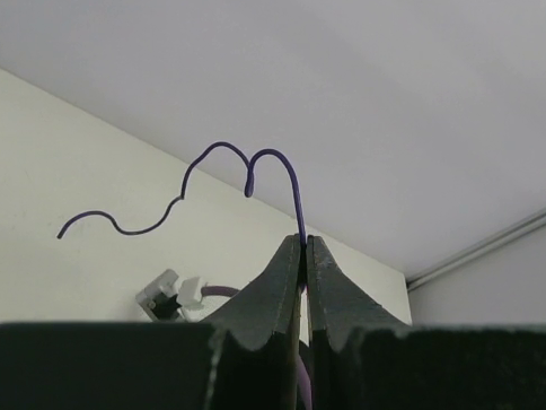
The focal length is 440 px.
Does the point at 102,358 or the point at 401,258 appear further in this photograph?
the point at 401,258

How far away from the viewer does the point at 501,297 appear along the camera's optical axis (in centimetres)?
102.5

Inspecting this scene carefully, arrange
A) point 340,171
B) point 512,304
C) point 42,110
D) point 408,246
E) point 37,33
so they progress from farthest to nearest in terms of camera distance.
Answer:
point 408,246 → point 512,304 → point 340,171 → point 42,110 → point 37,33

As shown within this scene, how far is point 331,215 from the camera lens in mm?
1038

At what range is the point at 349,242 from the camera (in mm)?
1122

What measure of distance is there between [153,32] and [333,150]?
39.0cm

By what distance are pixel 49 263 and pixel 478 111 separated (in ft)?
2.476

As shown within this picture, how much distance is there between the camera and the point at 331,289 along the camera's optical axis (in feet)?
0.312

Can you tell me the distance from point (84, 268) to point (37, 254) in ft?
0.212

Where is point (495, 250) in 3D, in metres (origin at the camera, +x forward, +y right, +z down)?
(1.084, 0.567, 0.115)

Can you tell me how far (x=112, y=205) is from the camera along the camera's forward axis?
768mm

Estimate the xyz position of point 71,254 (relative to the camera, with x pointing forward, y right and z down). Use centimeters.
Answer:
(68.5, -29.9, 7.4)

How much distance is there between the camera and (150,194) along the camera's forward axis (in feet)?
2.710

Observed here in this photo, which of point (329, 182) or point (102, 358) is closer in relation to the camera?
point (102, 358)

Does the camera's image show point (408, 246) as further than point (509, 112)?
Yes

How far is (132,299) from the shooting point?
705 mm

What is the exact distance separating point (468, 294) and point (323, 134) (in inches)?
23.67

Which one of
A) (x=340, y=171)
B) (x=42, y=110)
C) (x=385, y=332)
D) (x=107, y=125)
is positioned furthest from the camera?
(x=340, y=171)

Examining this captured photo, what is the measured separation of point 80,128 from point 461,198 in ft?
2.608

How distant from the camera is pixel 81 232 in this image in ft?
2.337

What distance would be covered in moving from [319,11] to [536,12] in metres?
0.332

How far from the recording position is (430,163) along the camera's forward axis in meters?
0.892

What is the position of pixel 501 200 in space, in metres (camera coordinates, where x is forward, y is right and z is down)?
(0.972, 0.523, -0.010)
